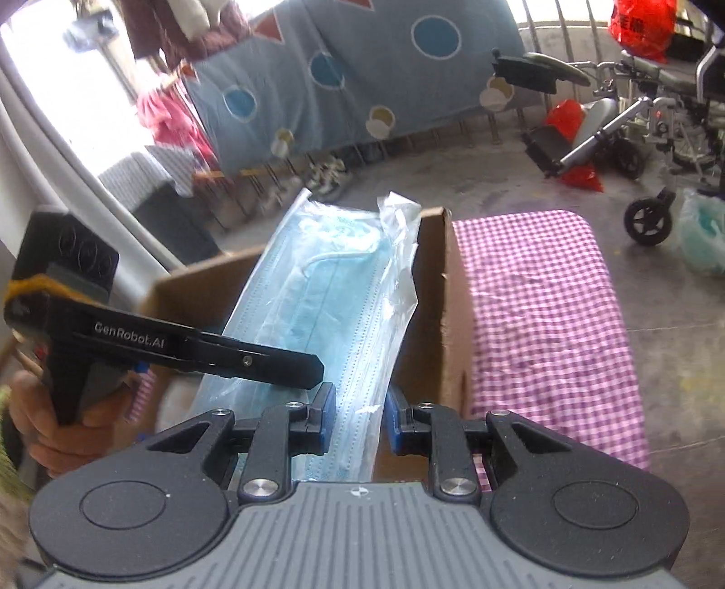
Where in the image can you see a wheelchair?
(644, 123)

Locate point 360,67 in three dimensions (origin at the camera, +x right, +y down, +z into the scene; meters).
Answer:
(0.002, -1.055, 1.200)

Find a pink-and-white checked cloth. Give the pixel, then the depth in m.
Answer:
(544,326), 0.248 m

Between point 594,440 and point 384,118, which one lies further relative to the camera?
point 384,118

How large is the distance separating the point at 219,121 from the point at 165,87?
46.6 centimetres

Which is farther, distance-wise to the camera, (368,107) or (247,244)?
(247,244)

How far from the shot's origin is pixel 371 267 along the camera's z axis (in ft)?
0.53

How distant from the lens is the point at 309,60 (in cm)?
121.3

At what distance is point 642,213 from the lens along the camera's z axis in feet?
2.16

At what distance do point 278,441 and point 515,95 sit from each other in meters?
1.55

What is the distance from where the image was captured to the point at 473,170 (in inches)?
50.23

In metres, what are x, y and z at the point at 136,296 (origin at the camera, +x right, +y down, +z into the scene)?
(-0.783, -0.048, 1.001)

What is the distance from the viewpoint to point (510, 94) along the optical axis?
1114mm

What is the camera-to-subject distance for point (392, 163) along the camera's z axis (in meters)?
1.57

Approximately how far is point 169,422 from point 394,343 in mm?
308

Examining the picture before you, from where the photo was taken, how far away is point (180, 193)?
1.35 m

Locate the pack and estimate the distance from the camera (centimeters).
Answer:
[326, 290], 16.1 centimeters

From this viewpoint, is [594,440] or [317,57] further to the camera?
[317,57]

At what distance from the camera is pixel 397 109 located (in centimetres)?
133.1

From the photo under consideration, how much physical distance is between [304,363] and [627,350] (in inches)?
9.35

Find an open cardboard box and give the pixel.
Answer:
(447,290)
